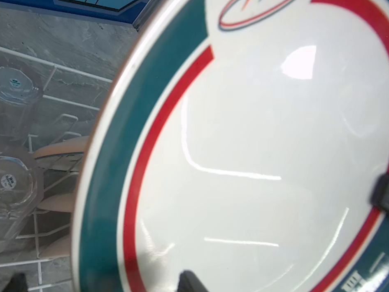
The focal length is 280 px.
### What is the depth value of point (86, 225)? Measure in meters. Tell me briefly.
Maybe 0.070m.

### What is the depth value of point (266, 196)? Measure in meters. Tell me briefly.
Maybe 0.133m.

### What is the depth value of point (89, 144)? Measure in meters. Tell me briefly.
Maybe 0.061m.

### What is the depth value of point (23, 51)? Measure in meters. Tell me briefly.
Maybe 0.418m.

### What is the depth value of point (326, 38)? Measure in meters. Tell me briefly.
Maybe 0.115m.

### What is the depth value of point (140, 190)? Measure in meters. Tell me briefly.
Maybe 0.084m.

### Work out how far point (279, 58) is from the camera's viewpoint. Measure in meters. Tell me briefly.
I'd say 0.105m.

